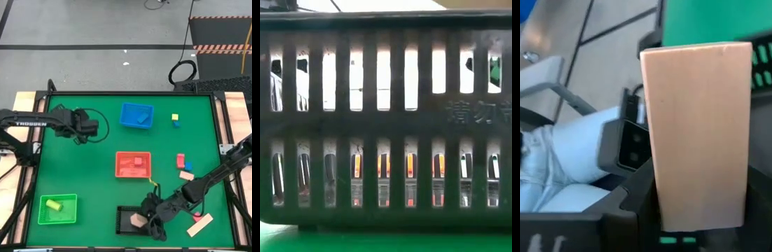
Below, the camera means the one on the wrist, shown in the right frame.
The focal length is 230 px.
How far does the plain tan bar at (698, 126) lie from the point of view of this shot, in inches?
It's about 2.6 in away.
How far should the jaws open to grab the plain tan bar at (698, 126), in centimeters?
It's about 3.0 cm across.
